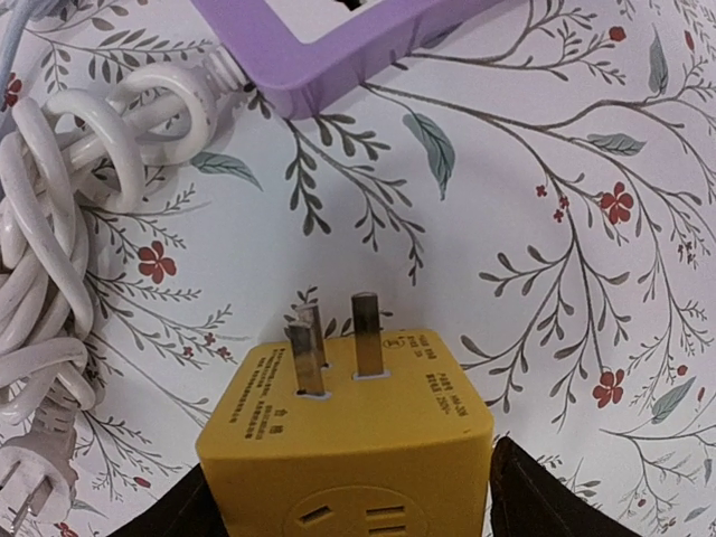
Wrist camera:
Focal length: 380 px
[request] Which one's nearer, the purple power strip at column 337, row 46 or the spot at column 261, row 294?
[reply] purple power strip at column 337, row 46
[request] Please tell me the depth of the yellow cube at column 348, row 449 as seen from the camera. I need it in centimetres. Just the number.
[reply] 6.3
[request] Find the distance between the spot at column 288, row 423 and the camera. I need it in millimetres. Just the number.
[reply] 72
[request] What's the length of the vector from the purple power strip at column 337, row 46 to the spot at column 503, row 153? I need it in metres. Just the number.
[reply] 0.064
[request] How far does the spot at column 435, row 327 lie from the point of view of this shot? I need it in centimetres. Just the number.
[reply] 12.1
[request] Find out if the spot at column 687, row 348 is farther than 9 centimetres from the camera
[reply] Yes.
